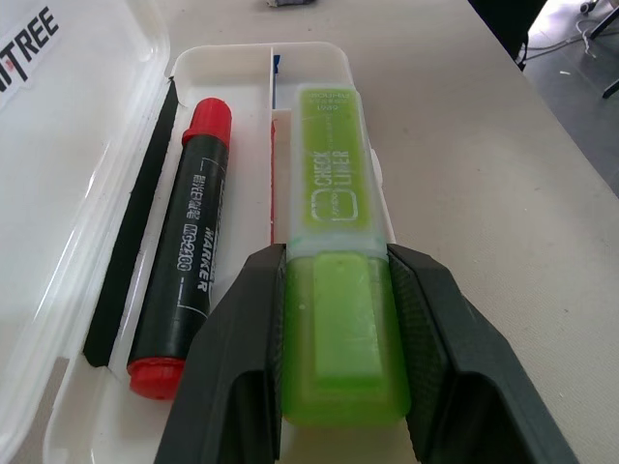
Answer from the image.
- estimated depth of the spot at <252, 204>: 5.5in
- depth excess of the spot at <189, 181> over the spot at <76, 261>: 0.8in
- distance from camera to the spot at <261, 64>: 7.2in
